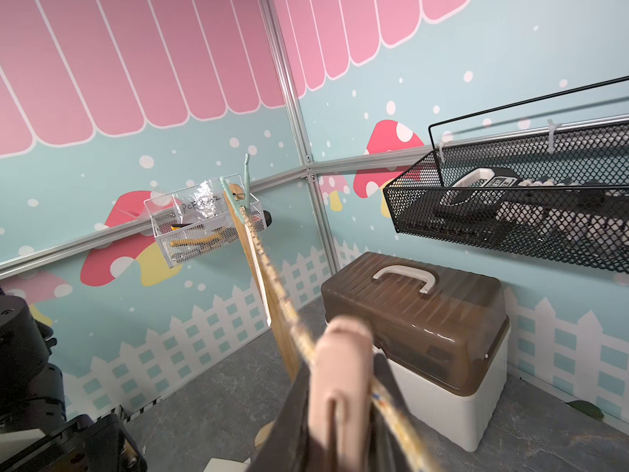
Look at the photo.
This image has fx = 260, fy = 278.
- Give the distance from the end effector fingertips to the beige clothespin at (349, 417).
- 1.0 inches
